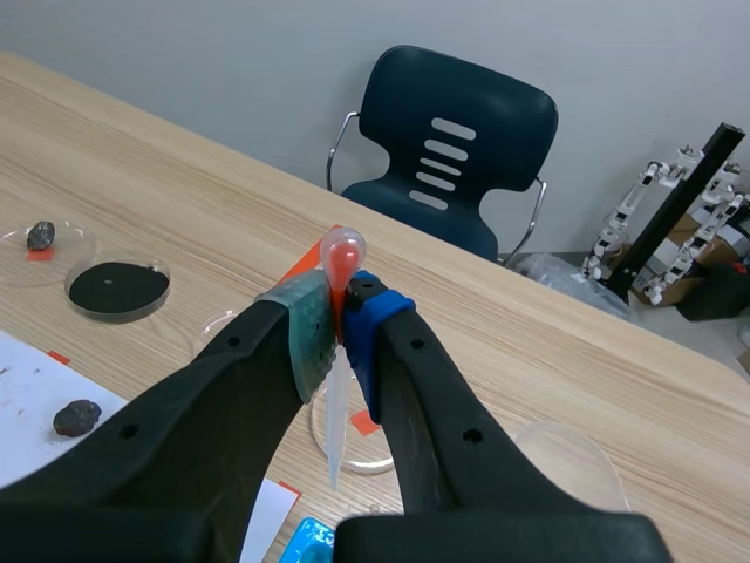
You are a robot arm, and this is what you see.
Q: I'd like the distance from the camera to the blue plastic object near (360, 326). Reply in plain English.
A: The camera is separated from the blue plastic object near (360, 326) by 105 mm.
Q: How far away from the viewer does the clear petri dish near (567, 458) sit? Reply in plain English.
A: As far as I can tell, the clear petri dish near (567, 458) is 412 mm from the camera.
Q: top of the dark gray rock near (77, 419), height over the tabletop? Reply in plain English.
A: The top of the dark gray rock near (77, 419) is 23 mm above the tabletop.
